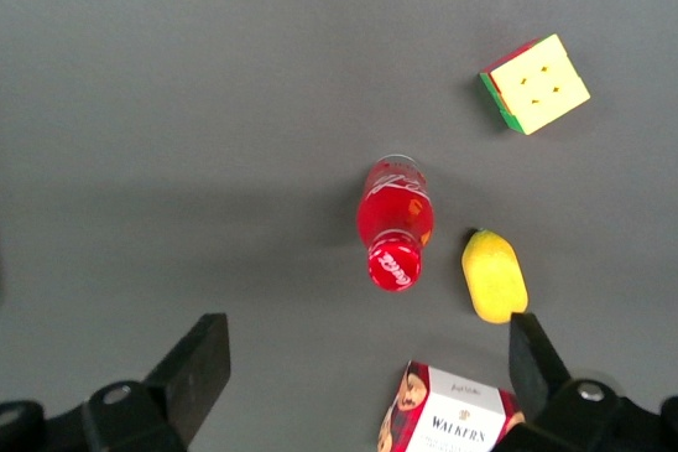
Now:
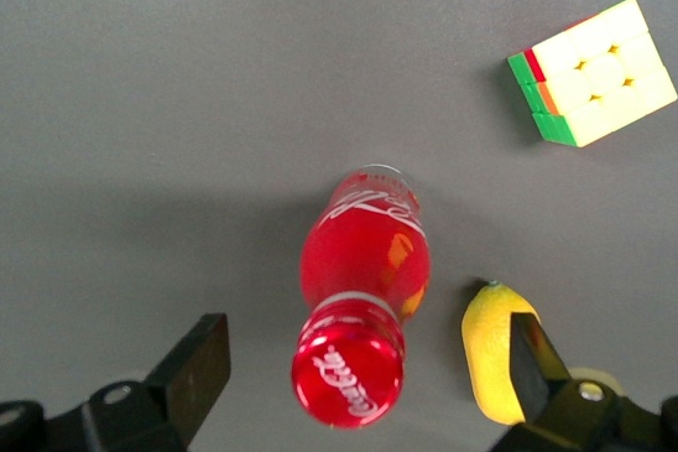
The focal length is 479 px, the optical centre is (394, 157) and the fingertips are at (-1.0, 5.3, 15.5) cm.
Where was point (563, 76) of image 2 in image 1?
[512, 89]
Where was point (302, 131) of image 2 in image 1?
[337, 135]
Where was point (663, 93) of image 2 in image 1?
[580, 95]
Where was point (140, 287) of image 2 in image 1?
[236, 256]
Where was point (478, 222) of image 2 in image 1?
[467, 188]
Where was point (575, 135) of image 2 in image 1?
[524, 127]
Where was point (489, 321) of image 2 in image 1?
[479, 254]
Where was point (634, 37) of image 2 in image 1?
[557, 60]
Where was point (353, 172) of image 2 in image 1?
[378, 162]
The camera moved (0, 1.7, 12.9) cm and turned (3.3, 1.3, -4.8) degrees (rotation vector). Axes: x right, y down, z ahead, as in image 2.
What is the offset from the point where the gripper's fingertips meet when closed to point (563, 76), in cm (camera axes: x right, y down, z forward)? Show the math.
In image 1: (512, 89)
Lens distortion: small
With the camera's turn undone = (512, 89) rotated by (-3.3, -1.3, 4.8) degrees = (504, 127)
Shift in x = 504 - 563 = -59 px
Pixels from centre = 504 - 394 = 110 px
Depth = (focal length · move right - pixels from centre · move ahead) / shift = (479 · 0 - 110 · 12.9) / (-59) = (0 - 1419) / (-59) = -1419 / (-59) = 24.1 cm
Right of the camera = (x - centre x) · depth / focal length = (563 - 394) · 24.1 / 479 = 8.5 cm
Down from the camera = (y - centre y) · depth / focal length = (76 - 157) · 24.1 / 479 = -4.1 cm
From the fingertips = (right, down, depth) - fingertips = (8.5, -4.1, 24.1) - (-1.0, 5.3, 15.5) = (9.5, -9.4, 8.6) cm
Between the fingers? no
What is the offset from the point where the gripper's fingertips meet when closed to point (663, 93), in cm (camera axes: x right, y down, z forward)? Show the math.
In image 1: (580, 95)
Lens distortion: small
With the camera's turn undone = (580, 95) rotated by (-3.3, -1.3, 4.8) degrees = (570, 138)
Shift in x = 570 - 663 = -93 px
Pixels from centre = 570 - 394 = 176 px
Depth = (focal length · move right - pixels from centre · move ahead) / shift = (479 · 0 - 176 · 12.9) / (-93) = (0 - 2270.4) / (-93) = -2270.4 / (-93) = 24.4 cm
Right of the camera ≈ 13.9 cm
Down from the camera ≈ -3.3 cm
From the fingertips = (right, down, depth) - fingertips = (13.9, -3.3, 24.4) - (-1.0, 5.3, 15.5) = (14.9, -8.6, 8.9) cm
Between the fingers? no
